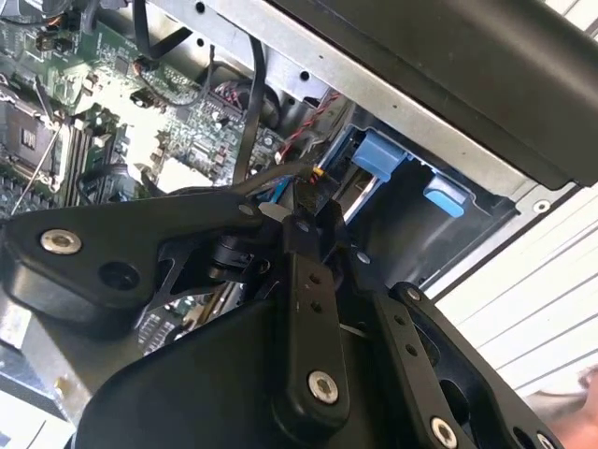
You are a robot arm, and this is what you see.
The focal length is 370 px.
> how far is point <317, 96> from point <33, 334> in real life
16.4 centimeters.
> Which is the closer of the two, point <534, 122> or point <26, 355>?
Point <26, 355>.
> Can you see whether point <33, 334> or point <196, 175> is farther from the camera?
Point <196, 175>.
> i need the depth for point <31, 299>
6.3 centimeters.
